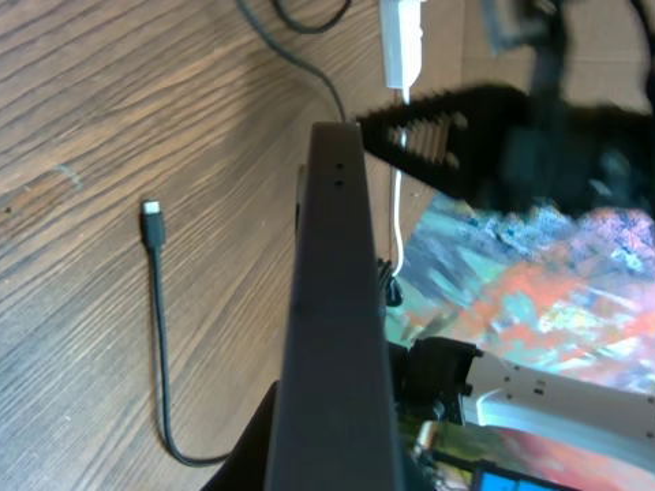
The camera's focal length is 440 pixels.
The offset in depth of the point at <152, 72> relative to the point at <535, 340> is -37.6 in.
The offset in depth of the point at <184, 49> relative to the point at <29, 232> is 2.3 in.
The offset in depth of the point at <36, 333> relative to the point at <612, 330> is -33.3 in.
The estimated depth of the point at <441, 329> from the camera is 53.1 in.
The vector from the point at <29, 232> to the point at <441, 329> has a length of 50.1 in.
